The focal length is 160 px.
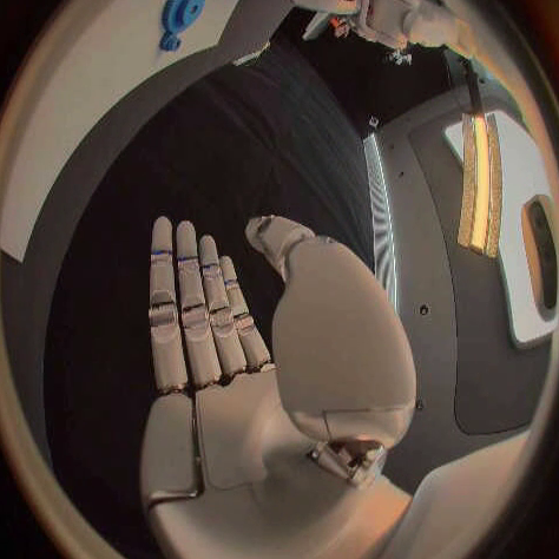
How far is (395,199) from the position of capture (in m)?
1.496

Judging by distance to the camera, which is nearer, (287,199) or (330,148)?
(287,199)

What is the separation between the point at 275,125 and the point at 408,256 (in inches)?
60.93

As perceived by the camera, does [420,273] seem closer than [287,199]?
No

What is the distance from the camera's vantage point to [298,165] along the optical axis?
0.846m

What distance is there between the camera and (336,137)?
4.146ft

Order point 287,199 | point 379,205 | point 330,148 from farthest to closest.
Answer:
point 379,205, point 330,148, point 287,199

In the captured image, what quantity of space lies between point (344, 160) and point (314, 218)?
0.859 meters

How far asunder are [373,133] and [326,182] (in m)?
1.872

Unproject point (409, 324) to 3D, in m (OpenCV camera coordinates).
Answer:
(1.237, 0.347, 1.199)

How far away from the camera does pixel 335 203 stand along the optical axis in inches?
41.64

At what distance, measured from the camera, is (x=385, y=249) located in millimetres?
1449

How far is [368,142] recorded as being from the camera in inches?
72.48

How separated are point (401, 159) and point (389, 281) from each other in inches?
51.76

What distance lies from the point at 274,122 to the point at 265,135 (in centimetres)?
14.0

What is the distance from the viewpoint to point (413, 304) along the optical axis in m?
1.209

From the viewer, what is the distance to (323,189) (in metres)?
0.984

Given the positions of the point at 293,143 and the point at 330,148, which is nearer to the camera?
the point at 293,143

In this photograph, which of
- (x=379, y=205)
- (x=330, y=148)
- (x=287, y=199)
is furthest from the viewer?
(x=379, y=205)

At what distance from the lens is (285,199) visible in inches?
29.52

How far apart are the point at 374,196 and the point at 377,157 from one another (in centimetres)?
61.5

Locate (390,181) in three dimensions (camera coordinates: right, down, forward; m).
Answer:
(1.395, -0.979, 1.564)

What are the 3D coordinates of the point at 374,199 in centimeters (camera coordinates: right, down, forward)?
(112.2, -74.9, 160.2)
